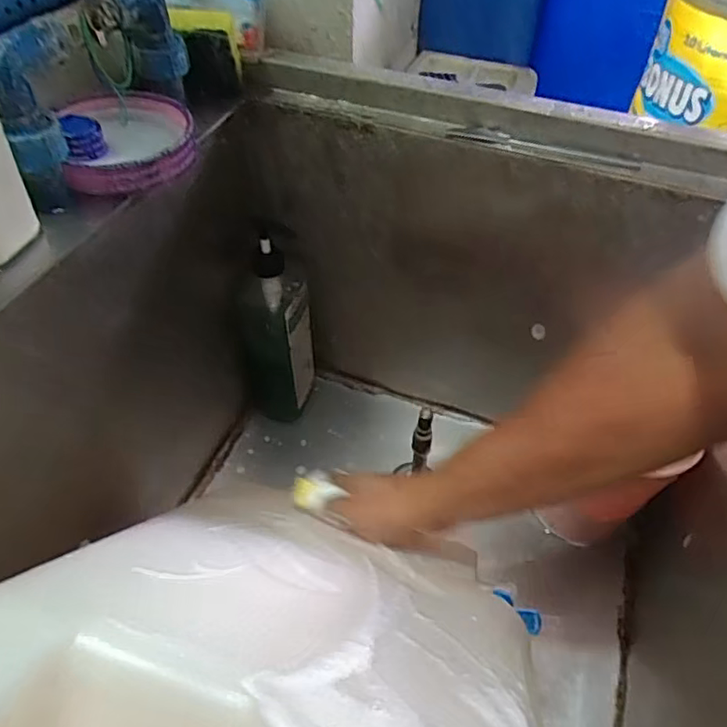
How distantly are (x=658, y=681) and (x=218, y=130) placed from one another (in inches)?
27.62

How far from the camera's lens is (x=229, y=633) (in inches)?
12.06

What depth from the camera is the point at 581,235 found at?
22.17 inches

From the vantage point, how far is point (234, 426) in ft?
2.642

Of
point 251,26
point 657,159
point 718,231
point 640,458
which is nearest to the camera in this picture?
point 718,231

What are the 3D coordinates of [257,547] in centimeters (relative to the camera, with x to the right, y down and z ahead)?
(-7.5, 13.1, 42.1)

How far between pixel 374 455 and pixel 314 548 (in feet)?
1.188

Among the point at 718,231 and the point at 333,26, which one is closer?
the point at 718,231

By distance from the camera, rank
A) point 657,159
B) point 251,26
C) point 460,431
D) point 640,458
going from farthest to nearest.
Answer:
point 460,431 > point 251,26 > point 657,159 > point 640,458

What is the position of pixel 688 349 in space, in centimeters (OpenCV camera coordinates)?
(18.6, -0.8, 33.7)

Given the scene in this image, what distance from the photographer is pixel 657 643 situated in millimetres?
622

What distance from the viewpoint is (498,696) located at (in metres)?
0.314

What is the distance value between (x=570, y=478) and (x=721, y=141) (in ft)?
1.065

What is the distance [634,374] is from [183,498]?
567 mm

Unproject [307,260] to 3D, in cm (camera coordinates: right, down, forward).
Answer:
(-6.9, -12.6, 73.4)

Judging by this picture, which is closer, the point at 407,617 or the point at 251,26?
the point at 407,617

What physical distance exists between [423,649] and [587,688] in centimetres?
37.5

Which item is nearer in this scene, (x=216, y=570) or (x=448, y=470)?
(x=216, y=570)

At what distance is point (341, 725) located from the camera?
261mm

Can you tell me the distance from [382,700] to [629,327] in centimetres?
24.7

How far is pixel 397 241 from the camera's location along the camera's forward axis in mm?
679

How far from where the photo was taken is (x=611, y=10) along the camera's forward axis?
0.813 metres

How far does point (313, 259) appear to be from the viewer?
73.2cm
